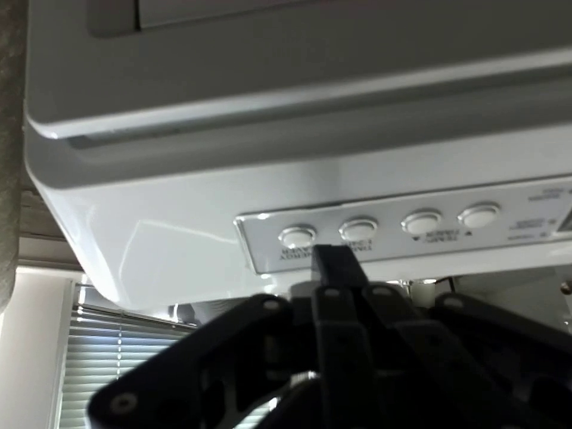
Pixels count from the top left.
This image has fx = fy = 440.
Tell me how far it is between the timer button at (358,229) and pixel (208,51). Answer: 91 millimetres.
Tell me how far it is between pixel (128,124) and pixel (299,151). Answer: 59 millimetres.
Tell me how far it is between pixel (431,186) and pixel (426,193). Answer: 4 millimetres.
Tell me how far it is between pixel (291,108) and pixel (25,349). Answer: 1092 millimetres.
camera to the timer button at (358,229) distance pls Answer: 184 millimetres.
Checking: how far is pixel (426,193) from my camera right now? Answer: 171 millimetres.
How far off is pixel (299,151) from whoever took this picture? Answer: 153 millimetres.
